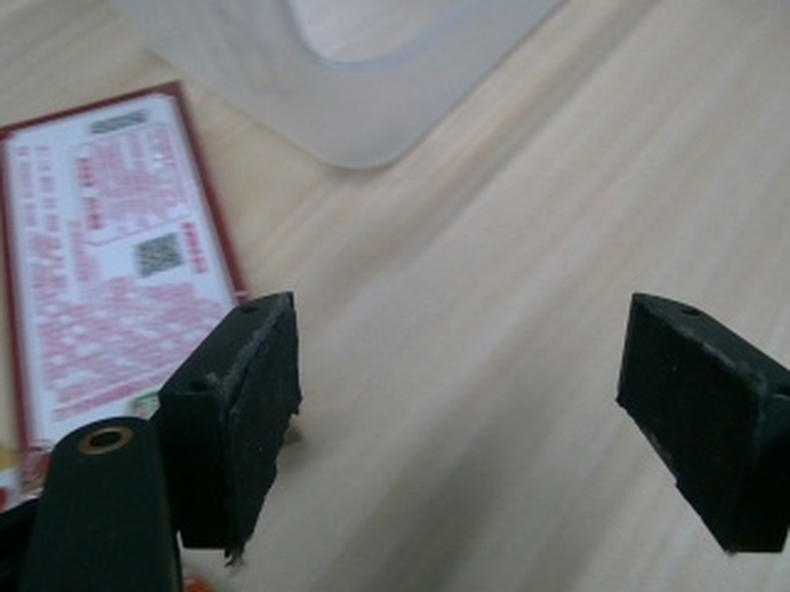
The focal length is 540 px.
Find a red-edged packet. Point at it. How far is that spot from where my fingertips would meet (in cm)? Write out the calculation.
Where the fingertips would meet: pixel (460, 331), depth ~ 11.4 cm
Red-edged packet: pixel (107, 265), depth ~ 15.4 cm
Ahead = object depth - fingertip depth = 15.4 - 11.4 = 4.0 cm
Right of the fingertips ~ -9.8 cm
Down from the fingertips ~ -1.7 cm
Total distance = sqrt(ahead**2 + right**2 + down**2) = sqrt(4.0**2 + (-9.8)**2 + (-1.7)**2) = 10.7 cm
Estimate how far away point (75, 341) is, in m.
0.145
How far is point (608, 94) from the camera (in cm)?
20.2
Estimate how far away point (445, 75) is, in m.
0.178
